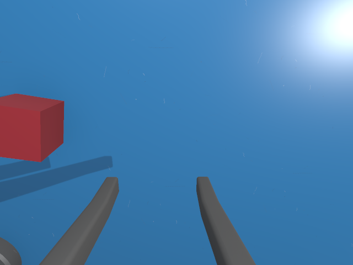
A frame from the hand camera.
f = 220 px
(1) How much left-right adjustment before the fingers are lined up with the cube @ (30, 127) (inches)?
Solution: 4.4 in to the left
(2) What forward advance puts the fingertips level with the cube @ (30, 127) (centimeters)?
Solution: 4.1 cm
